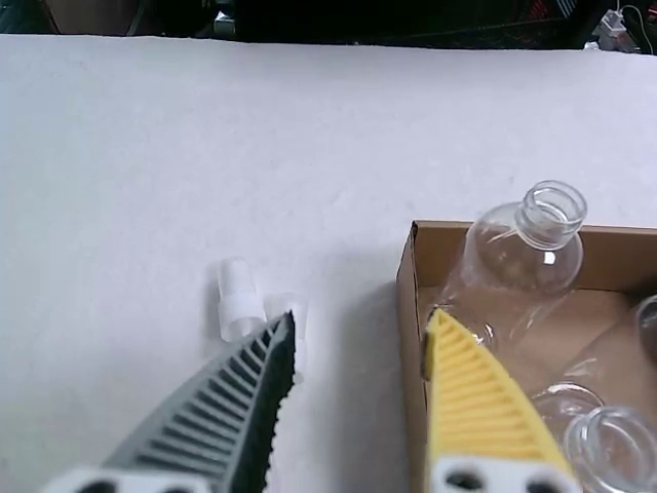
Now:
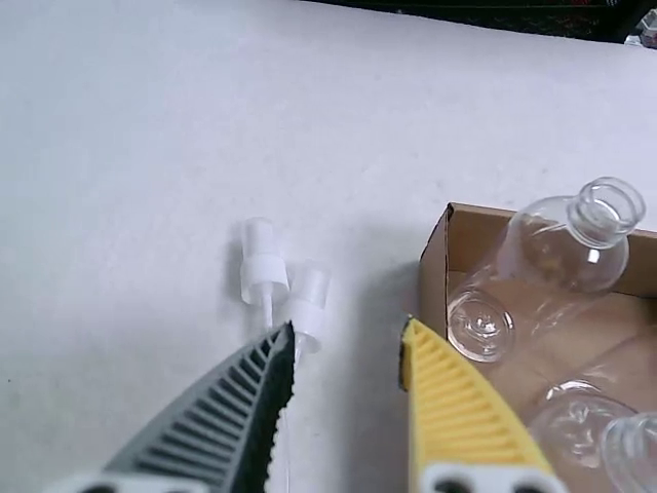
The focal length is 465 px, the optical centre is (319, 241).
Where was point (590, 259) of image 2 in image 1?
[546, 261]
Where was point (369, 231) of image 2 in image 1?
[343, 257]
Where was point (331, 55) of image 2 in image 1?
[291, 94]
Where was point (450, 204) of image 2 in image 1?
[414, 222]
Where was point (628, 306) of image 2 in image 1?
[605, 303]
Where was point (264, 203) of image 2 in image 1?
[238, 242]
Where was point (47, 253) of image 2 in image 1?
[26, 314]
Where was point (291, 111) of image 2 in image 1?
[257, 150]
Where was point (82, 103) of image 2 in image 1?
[53, 164]
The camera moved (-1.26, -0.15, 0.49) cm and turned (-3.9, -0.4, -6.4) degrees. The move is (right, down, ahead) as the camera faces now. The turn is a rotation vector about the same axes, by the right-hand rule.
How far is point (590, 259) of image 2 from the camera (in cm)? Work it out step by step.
Match in image 1: (546, 261)
Lens distortion: small
Corrected for the turn = (546, 261) rotated by (3.9, 0.4, 6.4) degrees = (548, 255)
Shift in x = 548 − 590 = -42 px
Pixels from centre = 548 − 319 = 229 px
Depth = (focal length × move right − pixels from centre × move ahead) / shift = (465 × (-1.26) − 229 × 0.49) / (-42) = (-585.9 − 112.21) / (-42) = -698.11 / (-42) = 16.6 cm
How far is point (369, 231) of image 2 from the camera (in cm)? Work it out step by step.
Match in image 1: (343, 257)
Lens distortion: small
Corrected for the turn = (343, 257) rotated by (3.9, 0.4, 6.4) degrees = (346, 228)
Shift in x = 346 − 369 = -23 px
Pixels from centre = 346 − 319 = 27 px
Depth = (focal length × move right − pixels from centre × move ahead) / shift = (465 × (-1.26) − 27 × 0.49) / (-23) = (-585.9 − 13.23) / (-23) = -599.13 / (-23) = 26.0 cm
